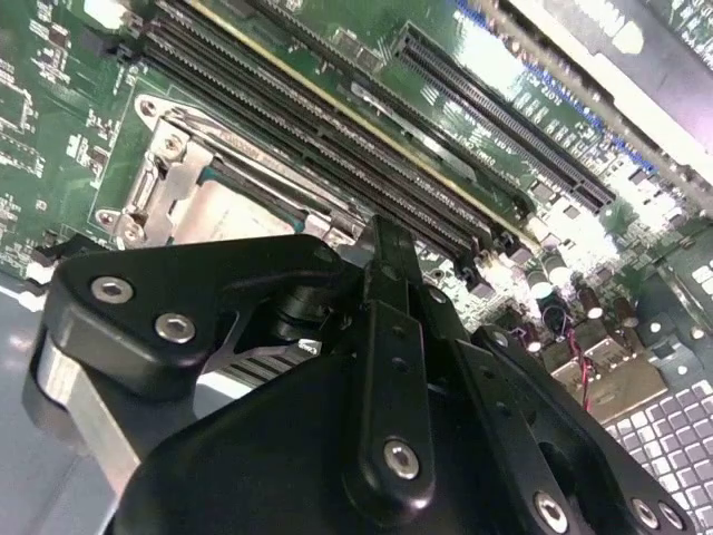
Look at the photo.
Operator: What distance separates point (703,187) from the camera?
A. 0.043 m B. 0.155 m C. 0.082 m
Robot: C. 0.082 m
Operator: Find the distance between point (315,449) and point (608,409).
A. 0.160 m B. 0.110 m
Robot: A. 0.160 m
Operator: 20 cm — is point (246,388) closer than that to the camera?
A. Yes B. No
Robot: B. No
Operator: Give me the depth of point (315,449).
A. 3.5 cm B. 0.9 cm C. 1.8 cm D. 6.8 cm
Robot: D. 6.8 cm
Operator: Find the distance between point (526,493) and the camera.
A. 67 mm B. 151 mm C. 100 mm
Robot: A. 67 mm
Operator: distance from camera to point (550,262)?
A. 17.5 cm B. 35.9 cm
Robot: A. 17.5 cm
